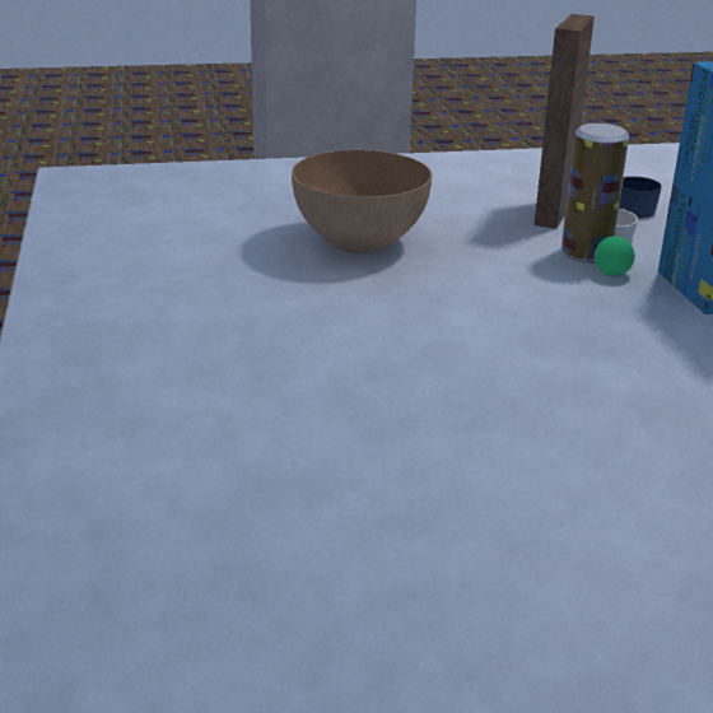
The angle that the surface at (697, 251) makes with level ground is 90°.
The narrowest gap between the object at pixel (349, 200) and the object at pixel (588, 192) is 5.5 in.
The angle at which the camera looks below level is 29°.
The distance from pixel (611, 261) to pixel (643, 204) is 7.4 in.
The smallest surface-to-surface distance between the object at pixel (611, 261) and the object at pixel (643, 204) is 5.7 in.
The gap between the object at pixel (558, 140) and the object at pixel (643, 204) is 1.9 in.
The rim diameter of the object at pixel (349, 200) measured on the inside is 5.6 in.
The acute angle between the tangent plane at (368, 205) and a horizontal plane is 86°.
